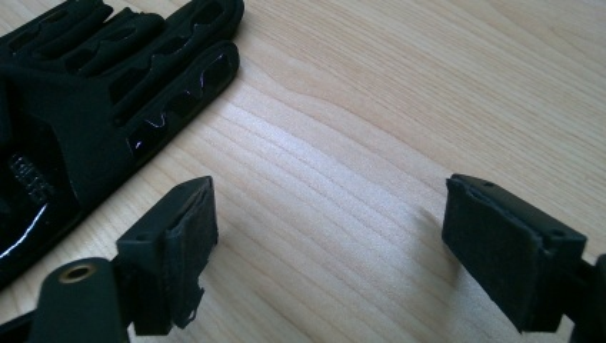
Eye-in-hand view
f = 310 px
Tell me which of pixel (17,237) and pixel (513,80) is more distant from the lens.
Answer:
Pixel (513,80).
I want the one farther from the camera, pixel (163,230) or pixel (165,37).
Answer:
Pixel (165,37).
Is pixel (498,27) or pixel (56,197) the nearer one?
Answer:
Pixel (56,197).
